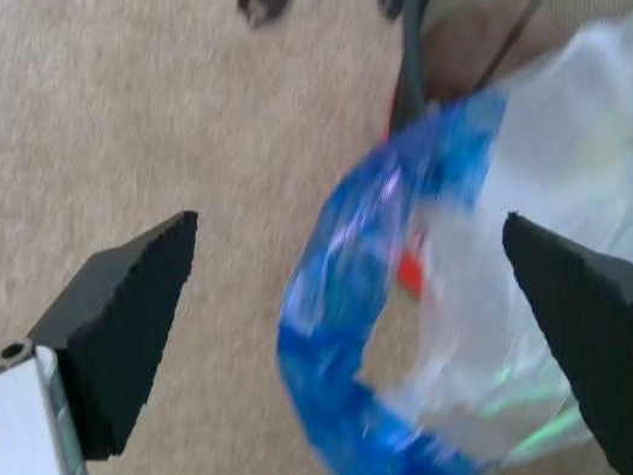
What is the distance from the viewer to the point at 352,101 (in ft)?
1.562

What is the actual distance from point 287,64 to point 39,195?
0.985 feet

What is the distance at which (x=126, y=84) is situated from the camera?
0.450 metres

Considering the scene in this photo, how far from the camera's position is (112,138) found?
1.442 ft

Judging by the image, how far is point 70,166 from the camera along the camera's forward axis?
0.430 m

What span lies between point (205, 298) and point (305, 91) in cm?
21.7

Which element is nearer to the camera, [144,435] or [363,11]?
[144,435]

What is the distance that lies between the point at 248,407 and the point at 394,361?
6.47 inches

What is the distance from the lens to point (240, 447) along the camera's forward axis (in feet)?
1.351

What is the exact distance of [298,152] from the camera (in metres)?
0.462

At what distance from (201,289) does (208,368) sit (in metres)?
0.064

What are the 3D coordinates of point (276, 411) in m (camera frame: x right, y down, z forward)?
(-0.042, 0.140, 0.422)

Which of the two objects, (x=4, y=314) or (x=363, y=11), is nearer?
(x=4, y=314)

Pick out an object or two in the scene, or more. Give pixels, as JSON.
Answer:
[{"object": "bag", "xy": [559, 211]}]

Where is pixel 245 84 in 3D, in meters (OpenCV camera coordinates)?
(-0.085, -0.138, 0.466)

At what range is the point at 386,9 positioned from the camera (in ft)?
1.620

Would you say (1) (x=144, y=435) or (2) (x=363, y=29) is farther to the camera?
(2) (x=363, y=29)

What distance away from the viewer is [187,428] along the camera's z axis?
40.6cm
